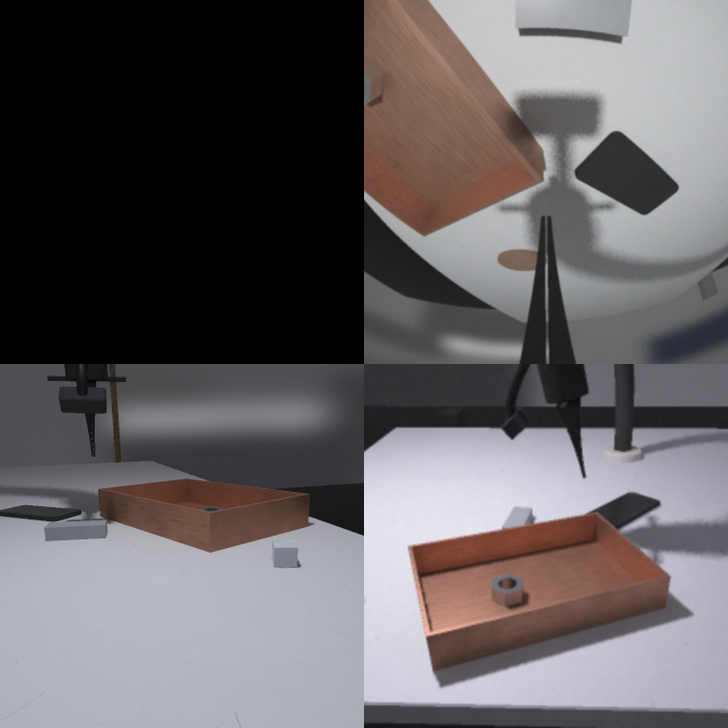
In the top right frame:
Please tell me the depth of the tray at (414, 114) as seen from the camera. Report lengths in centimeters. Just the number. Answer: 16.3
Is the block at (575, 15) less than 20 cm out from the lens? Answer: Yes.
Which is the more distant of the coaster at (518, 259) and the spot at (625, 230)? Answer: coaster at (518, 259)
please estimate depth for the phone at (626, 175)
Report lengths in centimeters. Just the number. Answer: 21.9
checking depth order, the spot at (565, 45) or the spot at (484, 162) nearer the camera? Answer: spot at (565, 45)
